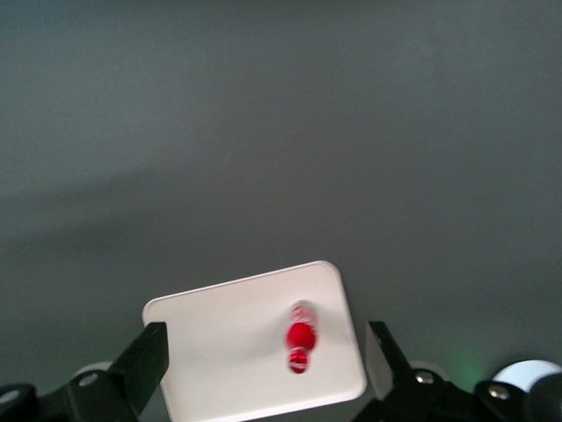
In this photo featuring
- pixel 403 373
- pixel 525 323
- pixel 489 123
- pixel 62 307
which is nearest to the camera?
pixel 403 373

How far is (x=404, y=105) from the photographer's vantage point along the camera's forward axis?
57.5 cm

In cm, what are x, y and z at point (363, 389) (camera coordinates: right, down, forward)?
(15.0, 33.8, 64.0)

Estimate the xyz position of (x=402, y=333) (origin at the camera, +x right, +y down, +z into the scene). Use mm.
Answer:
(219, 227, 626)

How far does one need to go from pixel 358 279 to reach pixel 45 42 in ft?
2.30

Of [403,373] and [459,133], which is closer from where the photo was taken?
[403,373]

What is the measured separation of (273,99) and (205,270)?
33.3 cm

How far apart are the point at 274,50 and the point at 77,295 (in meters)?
0.59

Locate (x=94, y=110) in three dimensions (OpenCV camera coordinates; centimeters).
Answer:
(-34.3, -18.2, 60.5)

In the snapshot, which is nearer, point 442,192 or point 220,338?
point 442,192

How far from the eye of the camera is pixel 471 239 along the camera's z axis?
0.60 meters

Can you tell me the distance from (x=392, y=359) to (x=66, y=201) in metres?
0.69

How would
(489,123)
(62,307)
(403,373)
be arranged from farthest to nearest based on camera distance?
(62,307)
(489,123)
(403,373)

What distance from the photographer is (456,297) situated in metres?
0.61

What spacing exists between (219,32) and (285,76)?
137mm

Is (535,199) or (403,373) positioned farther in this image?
(535,199)

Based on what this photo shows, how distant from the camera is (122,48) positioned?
0.59m

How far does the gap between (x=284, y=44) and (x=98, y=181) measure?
415mm

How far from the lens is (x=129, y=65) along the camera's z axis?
0.59 metres

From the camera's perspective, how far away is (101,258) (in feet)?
2.10

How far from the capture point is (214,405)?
2.167ft

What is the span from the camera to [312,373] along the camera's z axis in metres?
0.64

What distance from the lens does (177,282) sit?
0.64 m
